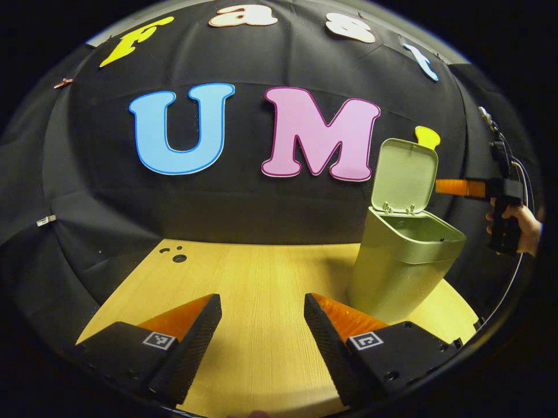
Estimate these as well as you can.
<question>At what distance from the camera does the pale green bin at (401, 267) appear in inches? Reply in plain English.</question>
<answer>Its depth is about 10.4 inches.</answer>
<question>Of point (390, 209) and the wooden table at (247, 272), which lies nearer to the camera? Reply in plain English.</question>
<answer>Point (390, 209) is the nearer one.</answer>
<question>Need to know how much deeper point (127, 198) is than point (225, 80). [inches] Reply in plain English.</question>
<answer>Close to 4.6 inches.</answer>
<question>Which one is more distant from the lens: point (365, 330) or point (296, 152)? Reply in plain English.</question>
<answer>I think point (296, 152).</answer>
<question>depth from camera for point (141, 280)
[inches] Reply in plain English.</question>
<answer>Roughly 16.6 inches from the viewpoint.</answer>
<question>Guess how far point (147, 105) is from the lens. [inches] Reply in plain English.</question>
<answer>Estimated at 13.5 inches.</answer>
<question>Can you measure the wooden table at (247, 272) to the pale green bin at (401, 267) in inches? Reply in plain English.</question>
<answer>I get 17.5 inches.</answer>
